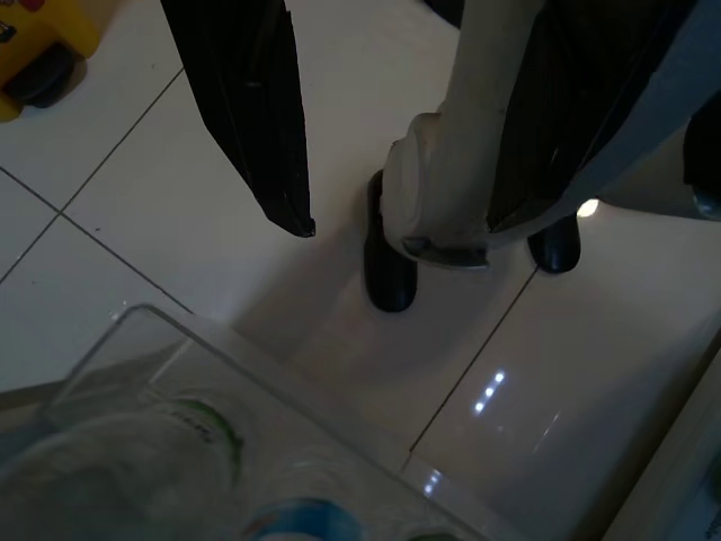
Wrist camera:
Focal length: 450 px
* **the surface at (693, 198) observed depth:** 0.285 metres.
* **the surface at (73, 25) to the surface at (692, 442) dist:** 0.933 metres.
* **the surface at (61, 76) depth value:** 0.581 metres.
